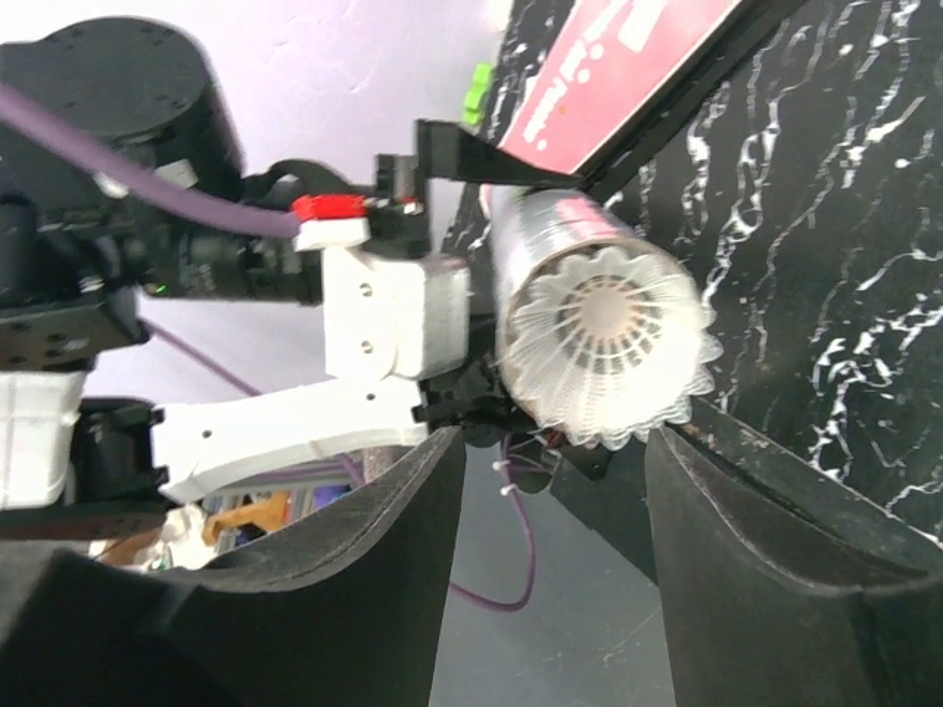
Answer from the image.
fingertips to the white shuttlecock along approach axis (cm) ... 6.4
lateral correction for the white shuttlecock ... right
